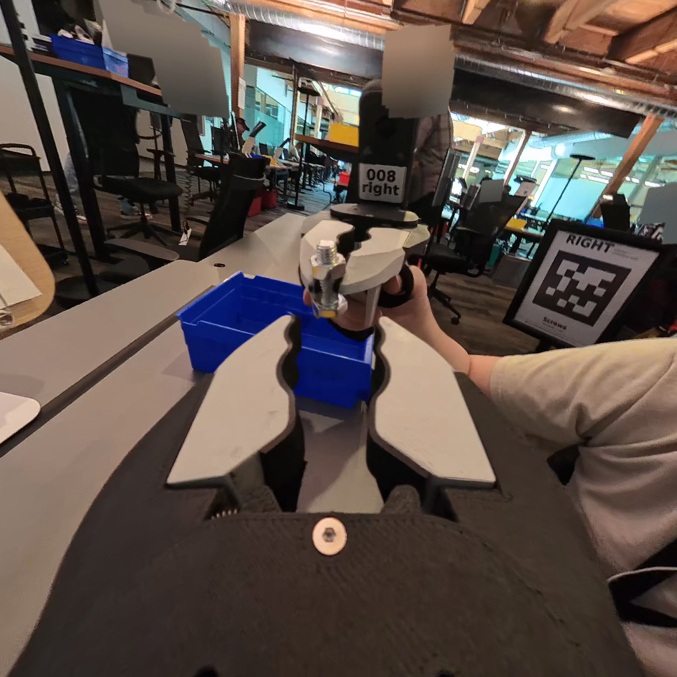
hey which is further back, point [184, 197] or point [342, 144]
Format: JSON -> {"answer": "point [184, 197]"}
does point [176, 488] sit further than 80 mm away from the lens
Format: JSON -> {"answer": false}
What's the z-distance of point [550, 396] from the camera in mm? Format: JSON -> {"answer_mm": 346}
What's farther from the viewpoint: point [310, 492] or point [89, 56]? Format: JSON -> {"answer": "point [89, 56]"}
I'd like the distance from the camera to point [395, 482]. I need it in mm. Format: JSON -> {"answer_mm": 71}
